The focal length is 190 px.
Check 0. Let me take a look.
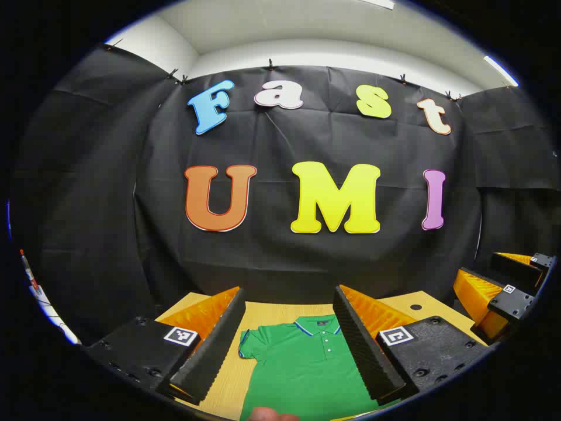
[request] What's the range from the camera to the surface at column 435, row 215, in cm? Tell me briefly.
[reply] It's 59.3 centimetres away.
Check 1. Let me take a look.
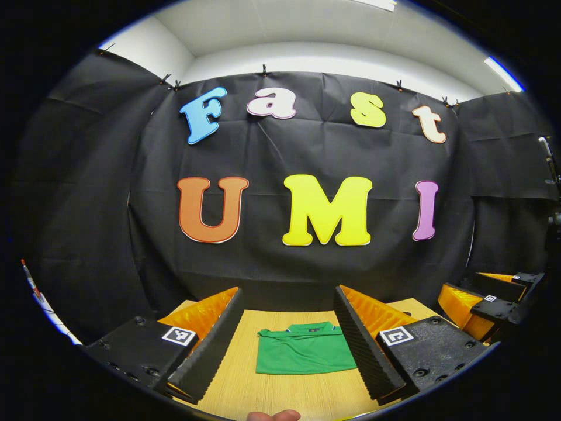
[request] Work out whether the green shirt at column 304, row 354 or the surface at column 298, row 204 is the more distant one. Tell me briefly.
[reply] The surface at column 298, row 204, it's more distant.
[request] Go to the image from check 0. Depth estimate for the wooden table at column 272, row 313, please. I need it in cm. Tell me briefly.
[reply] That's 57.4 centimetres.
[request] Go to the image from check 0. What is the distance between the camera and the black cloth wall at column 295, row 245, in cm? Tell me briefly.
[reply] About 66.3 centimetres.
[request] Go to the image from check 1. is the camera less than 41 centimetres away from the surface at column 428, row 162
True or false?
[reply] false
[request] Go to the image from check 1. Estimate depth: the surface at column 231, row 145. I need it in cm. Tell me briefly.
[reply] 74.0 centimetres.
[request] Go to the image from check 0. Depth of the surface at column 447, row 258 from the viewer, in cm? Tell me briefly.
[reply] I'd say 58.5 centimetres.
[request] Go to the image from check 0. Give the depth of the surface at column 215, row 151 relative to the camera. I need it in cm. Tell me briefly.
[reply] 72.5 centimetres or so.
